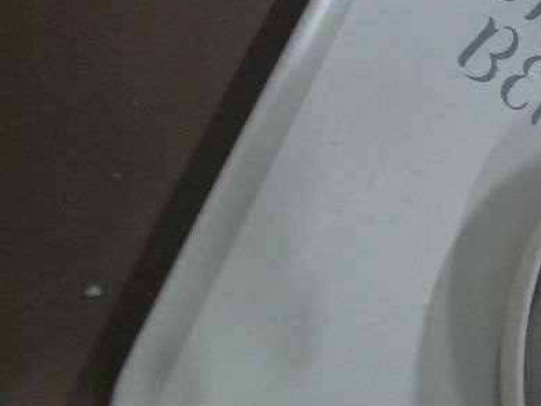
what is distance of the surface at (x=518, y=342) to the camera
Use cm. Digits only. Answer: 22.9
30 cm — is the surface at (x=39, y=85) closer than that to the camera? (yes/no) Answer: Yes.
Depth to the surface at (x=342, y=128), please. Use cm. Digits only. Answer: 21.5
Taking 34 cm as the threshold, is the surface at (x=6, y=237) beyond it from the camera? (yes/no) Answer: No.
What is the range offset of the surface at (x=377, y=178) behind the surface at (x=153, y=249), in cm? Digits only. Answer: 2.9
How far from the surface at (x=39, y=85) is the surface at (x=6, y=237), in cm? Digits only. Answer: 4.2
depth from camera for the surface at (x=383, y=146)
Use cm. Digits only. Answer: 22.1
